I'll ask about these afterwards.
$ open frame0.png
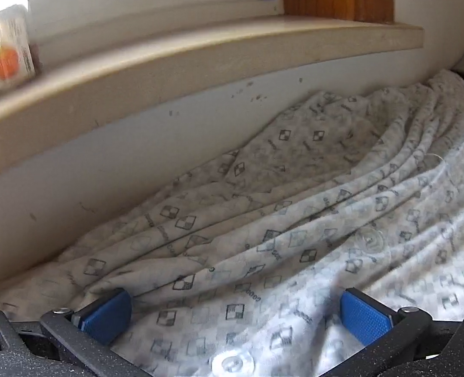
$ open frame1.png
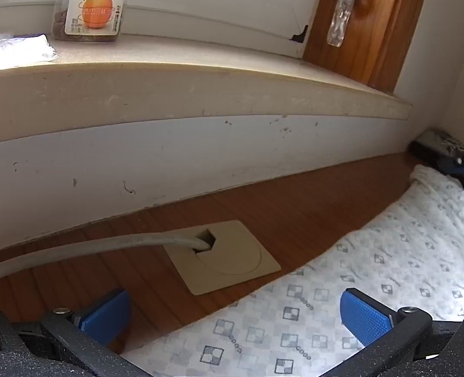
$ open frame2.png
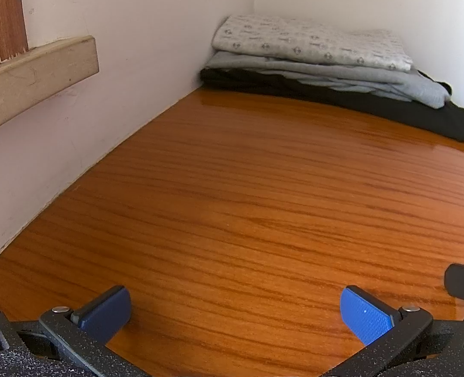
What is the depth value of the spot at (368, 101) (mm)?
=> 335
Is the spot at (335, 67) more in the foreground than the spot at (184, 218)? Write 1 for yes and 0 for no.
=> 0
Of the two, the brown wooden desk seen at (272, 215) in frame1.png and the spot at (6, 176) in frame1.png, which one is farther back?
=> brown wooden desk seen at (272, 215) in frame1.png
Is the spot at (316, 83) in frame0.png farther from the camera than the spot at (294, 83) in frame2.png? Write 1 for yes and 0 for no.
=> 0
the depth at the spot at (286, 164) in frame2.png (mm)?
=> 237
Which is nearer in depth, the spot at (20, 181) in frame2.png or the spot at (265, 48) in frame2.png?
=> spot at (20, 181) in frame2.png
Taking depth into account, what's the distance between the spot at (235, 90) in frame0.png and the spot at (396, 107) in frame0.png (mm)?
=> 183
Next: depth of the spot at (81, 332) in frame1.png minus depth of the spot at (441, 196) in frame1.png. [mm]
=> -295
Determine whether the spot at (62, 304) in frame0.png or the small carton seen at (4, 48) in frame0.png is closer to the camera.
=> spot at (62, 304) in frame0.png
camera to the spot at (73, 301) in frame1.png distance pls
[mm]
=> 145
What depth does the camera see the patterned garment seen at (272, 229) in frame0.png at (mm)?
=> 177
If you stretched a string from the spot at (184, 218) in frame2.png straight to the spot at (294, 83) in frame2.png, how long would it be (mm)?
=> 247
